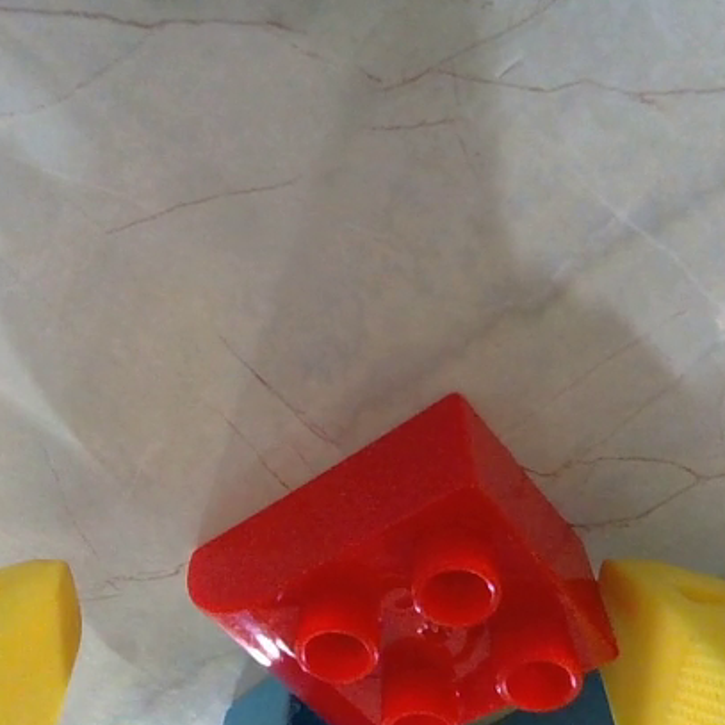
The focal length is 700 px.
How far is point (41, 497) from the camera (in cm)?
10.3
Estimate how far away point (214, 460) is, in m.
0.10
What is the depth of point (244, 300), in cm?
8.7
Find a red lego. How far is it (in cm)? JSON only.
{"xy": [415, 590], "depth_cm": 7.6}
